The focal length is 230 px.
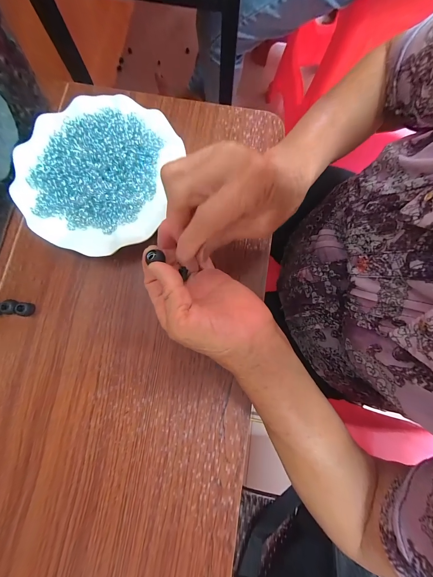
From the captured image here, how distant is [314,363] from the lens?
1.059ft

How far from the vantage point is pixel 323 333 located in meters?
0.288

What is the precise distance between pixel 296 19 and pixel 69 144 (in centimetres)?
56.2

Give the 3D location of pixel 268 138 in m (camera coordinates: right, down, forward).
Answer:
(0.067, -0.190, 0.295)

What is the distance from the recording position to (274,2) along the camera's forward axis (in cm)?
43.7

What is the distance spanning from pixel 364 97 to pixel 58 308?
385mm

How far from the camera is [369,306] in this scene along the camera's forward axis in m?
0.207

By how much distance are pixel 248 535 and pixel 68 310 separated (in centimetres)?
46.7

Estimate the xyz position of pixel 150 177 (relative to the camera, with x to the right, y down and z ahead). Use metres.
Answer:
(-0.077, -0.129, 0.269)

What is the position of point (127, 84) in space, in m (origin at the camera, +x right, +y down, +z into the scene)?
(-0.436, -1.002, 1.138)

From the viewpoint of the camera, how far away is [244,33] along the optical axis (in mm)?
489

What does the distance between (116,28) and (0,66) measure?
1074 mm

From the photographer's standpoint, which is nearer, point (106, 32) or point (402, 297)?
point (402, 297)

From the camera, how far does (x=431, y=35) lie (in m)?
0.185

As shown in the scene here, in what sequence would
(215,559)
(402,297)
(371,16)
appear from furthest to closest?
1. (371,16)
2. (215,559)
3. (402,297)

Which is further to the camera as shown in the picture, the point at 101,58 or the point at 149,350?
the point at 101,58

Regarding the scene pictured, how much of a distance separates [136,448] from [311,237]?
317mm

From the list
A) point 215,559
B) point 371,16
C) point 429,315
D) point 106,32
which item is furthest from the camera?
point 106,32

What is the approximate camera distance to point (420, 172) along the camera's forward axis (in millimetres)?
179

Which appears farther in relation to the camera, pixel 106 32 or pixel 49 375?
pixel 106 32

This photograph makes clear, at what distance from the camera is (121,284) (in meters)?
0.263

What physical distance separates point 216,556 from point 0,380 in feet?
0.888

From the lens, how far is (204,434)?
23.3cm
